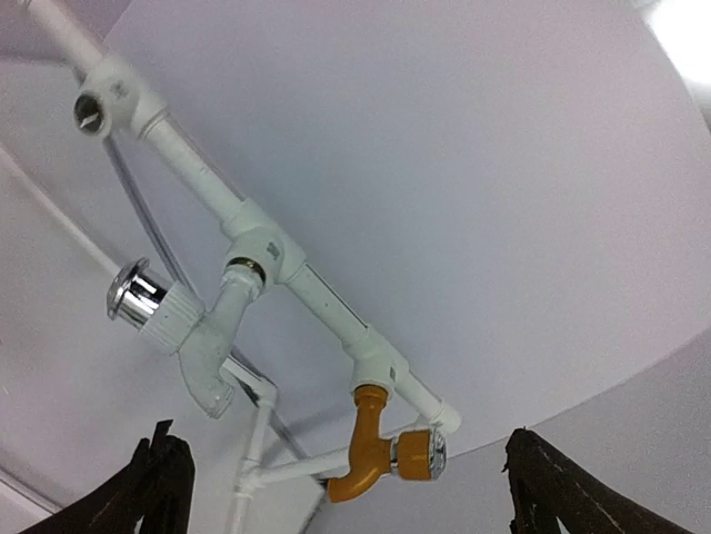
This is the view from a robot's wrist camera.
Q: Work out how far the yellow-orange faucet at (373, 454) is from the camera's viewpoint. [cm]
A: 25.6
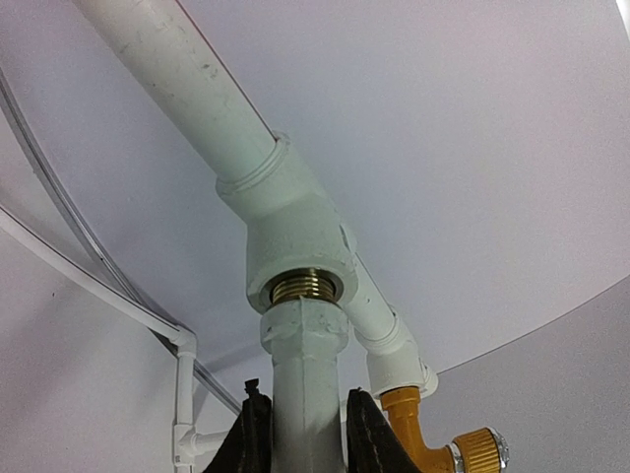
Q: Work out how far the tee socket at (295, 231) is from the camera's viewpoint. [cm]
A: 11.4
